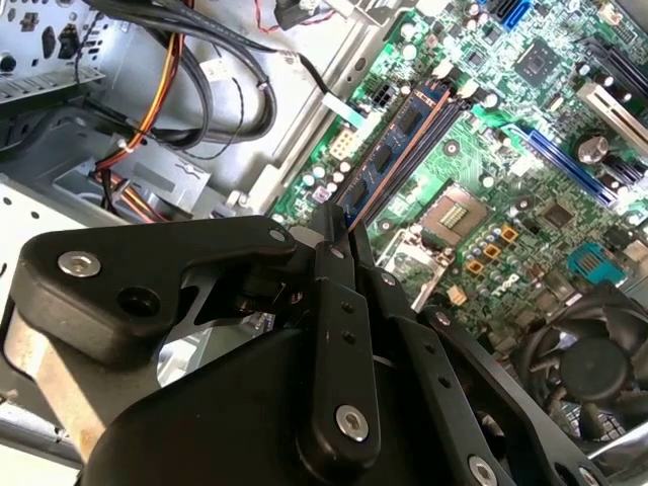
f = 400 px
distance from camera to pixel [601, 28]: 25 centimeters
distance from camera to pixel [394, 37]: 25 centimeters
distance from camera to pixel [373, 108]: 27 centimeters
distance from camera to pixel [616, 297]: 26 centimeters
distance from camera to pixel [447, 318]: 12 centimeters
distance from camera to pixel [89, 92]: 25 centimeters
